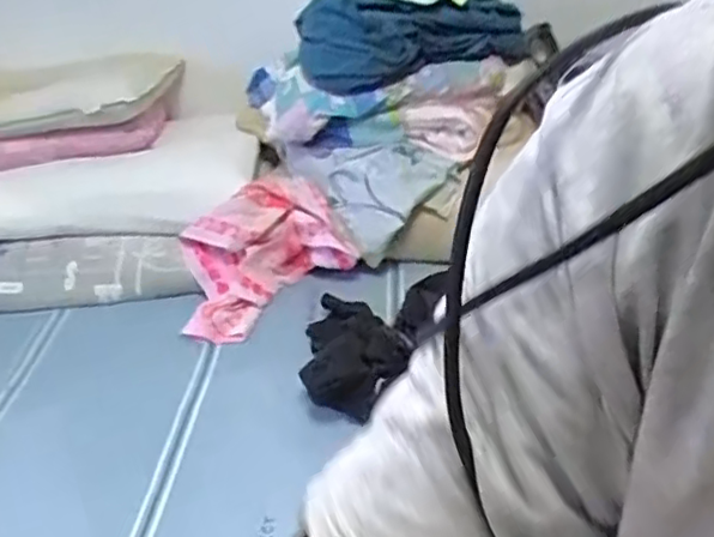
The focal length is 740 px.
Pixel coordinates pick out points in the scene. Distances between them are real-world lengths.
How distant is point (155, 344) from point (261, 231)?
1.097ft

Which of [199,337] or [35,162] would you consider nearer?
[199,337]

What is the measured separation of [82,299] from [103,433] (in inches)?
11.24

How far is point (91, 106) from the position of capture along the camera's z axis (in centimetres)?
147.2

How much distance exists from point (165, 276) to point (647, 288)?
135.7cm

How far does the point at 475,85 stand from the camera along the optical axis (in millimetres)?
1462

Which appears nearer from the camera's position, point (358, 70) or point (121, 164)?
point (358, 70)

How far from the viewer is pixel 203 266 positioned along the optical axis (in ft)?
4.832

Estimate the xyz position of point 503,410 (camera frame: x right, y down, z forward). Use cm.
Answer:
(4.7, 4.5, 23.5)

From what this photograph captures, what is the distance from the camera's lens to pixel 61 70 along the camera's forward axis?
137.4cm

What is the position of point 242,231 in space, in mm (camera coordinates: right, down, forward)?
(-223, -71, 1445)

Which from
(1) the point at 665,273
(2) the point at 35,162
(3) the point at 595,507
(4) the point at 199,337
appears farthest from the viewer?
(2) the point at 35,162

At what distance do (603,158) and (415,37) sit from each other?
1281 millimetres

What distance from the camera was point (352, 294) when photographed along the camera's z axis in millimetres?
1428

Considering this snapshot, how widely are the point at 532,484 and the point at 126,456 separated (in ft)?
4.956

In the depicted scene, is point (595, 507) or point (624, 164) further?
point (595, 507)

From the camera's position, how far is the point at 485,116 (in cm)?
143.1

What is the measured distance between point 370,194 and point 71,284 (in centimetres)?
61.4

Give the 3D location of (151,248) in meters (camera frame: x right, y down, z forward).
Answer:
(-0.415, -0.040, 1.499)

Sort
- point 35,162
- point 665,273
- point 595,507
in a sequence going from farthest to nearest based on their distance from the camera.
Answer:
point 35,162
point 595,507
point 665,273

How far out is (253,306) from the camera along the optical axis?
143.8 cm

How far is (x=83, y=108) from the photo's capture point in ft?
4.821

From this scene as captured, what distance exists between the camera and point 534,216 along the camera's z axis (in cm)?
23.6
